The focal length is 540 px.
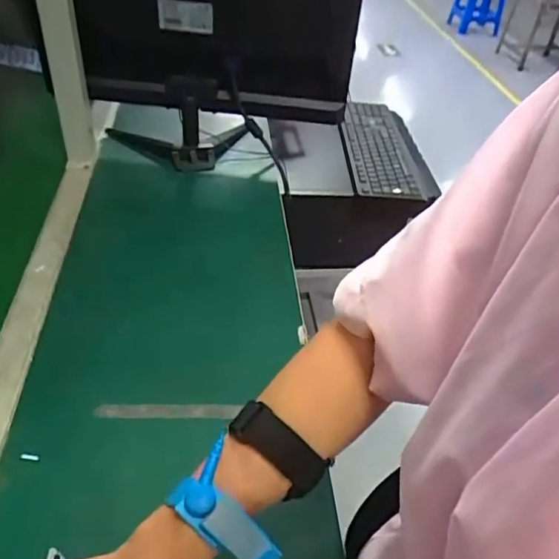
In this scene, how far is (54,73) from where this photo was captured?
2.646ft

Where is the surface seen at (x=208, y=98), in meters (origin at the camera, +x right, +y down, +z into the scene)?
(-0.118, -0.301, 0.898)

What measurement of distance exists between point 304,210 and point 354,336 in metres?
0.71

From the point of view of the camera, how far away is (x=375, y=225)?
1116 millimetres

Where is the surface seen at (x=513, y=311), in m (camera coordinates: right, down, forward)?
(0.095, 0.013, 0.218)

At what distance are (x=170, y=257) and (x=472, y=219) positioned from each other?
70.1cm

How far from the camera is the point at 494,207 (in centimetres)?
26.8

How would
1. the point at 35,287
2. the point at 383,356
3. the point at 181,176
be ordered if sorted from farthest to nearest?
the point at 181,176
the point at 35,287
the point at 383,356

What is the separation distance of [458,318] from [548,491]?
0.406 ft

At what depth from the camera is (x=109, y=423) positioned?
1.722 feet

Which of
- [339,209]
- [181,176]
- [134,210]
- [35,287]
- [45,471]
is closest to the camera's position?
[45,471]

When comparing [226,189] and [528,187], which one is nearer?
[528,187]

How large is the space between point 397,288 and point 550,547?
15.0cm

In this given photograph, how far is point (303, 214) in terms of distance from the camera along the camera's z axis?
3.353ft

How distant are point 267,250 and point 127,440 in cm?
54.2

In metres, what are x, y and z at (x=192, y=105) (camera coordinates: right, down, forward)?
(-0.144, -0.288, 0.894)

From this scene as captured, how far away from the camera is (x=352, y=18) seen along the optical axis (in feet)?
2.64

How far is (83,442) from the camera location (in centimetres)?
51.2

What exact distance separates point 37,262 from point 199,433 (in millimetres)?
334

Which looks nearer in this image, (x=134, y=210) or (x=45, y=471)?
(x=45, y=471)

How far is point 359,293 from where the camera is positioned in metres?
0.32

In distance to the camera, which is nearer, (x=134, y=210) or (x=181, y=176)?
(x=134, y=210)

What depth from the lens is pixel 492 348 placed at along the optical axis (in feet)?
0.73
